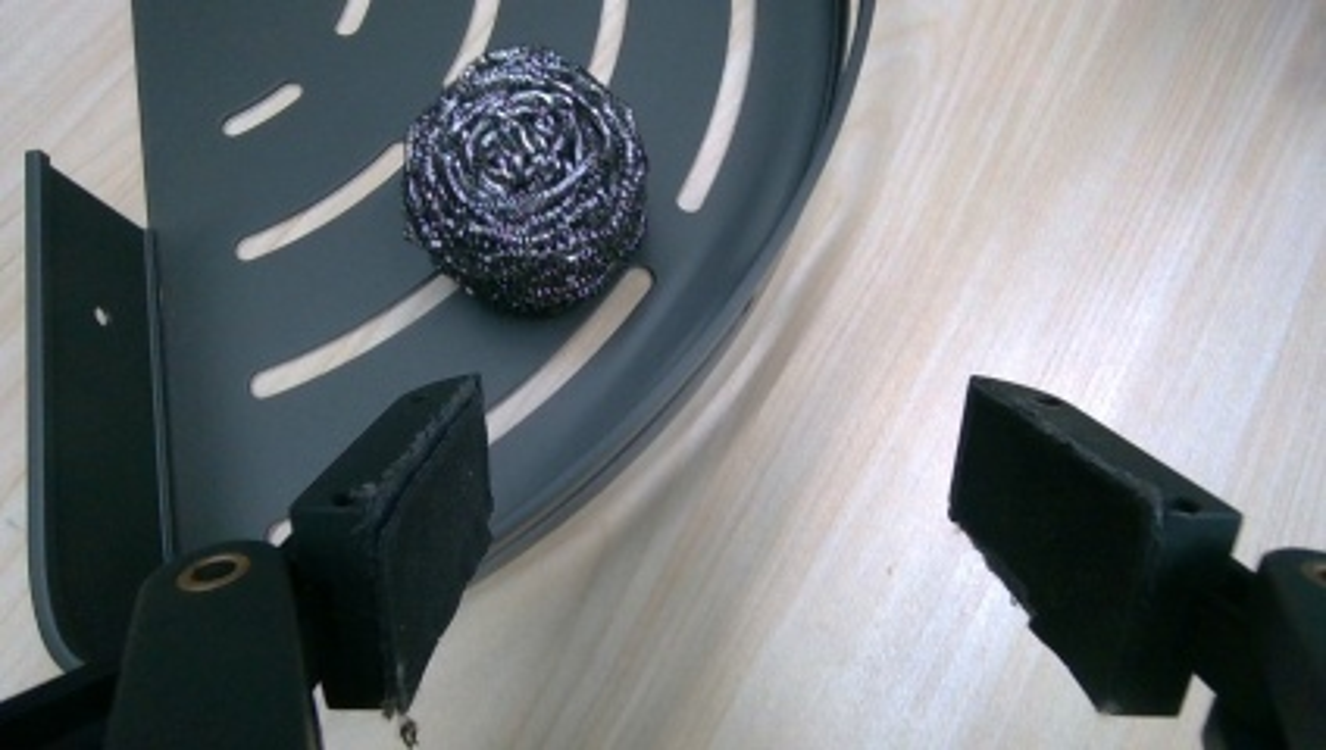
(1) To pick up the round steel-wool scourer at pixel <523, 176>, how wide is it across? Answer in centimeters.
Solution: About 5.6 cm.
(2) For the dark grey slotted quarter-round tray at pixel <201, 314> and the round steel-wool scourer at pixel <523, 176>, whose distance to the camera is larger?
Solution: The dark grey slotted quarter-round tray.
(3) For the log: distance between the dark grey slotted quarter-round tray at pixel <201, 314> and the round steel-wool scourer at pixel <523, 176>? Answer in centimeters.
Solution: About 10.5 cm.
